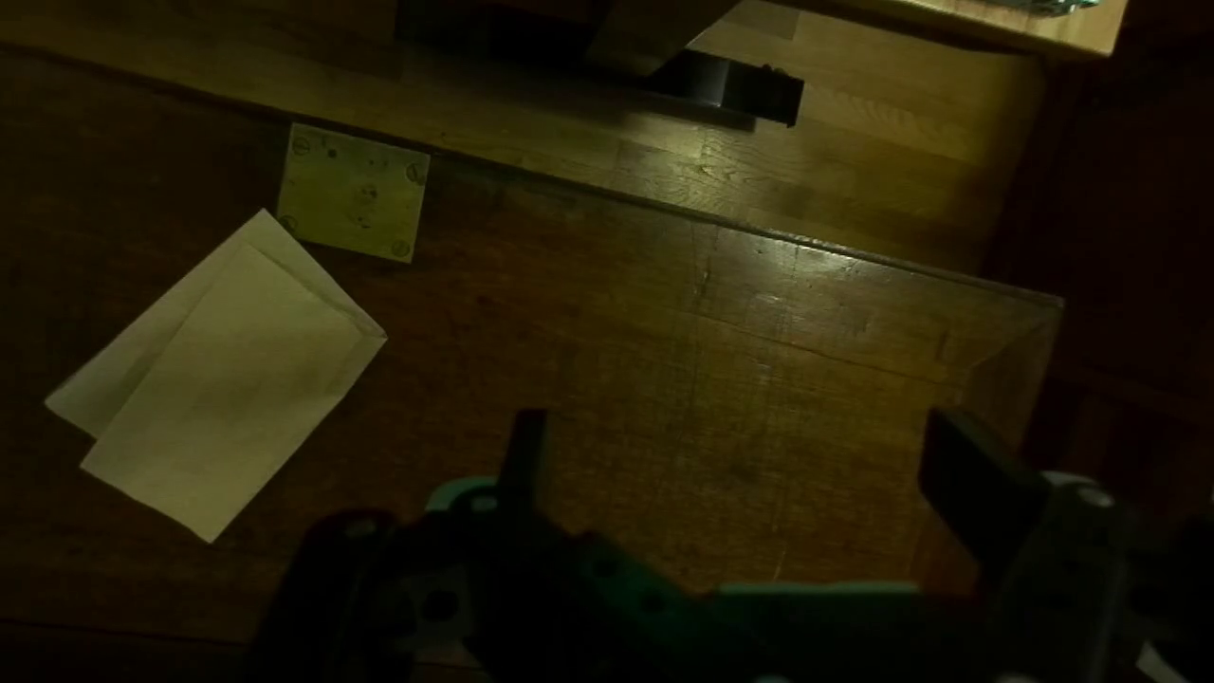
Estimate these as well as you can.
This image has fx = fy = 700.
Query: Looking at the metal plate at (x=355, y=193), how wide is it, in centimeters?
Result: ~8.1 cm.
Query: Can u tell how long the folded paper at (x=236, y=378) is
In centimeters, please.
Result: ~18.6 cm.
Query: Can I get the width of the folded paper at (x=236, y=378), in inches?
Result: ~4.7 in.
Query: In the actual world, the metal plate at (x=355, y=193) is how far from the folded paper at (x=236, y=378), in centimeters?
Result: ~13.4 cm.
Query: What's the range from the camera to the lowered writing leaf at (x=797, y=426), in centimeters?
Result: ~49.4 cm.
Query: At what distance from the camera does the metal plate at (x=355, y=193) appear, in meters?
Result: ~0.418 m.
